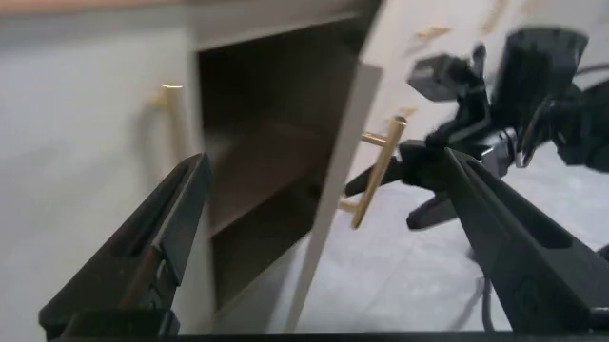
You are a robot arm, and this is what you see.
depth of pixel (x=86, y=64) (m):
0.301
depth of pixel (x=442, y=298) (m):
0.958
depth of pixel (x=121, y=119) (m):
0.358
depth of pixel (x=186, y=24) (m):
0.355
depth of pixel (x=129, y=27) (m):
0.315
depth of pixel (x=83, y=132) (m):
0.333
